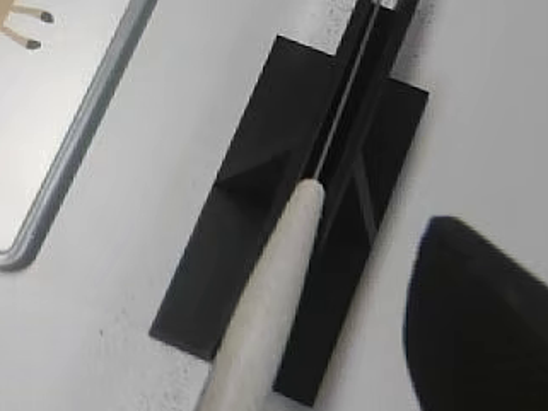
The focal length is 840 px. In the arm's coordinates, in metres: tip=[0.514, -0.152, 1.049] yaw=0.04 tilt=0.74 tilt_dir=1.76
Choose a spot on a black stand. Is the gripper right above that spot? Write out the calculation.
Black stand: pixel (357, 202)
Going straight down, the gripper lands at: (237, 337)
Offset right in the picture ≈ 0.043 m
Offset up in the picture ≈ 0.051 m
Picture right, in the arm's axes = (cos(yaw), sin(yaw)) = (cos(0.04), sin(0.04)) = (0.999, 0.040)
Picture up, in the arm's axes = (-sin(yaw), cos(yaw)) = (-0.040, 0.999)
Move = offset right × picture right + offset up × picture up = 0.043 × (0.999, 0.040) + 0.051 × (-0.040, 0.999) = (0.041, 0.053) m
Target = tip + move = (0.514, -0.152) + (0.041, 0.053) = (0.555, -0.099) m
Distance to move = √(0.041² + 0.053²) = 0.067 m
Lined up (within 0.02 m)? 0.067 ≥ 0.02, so no
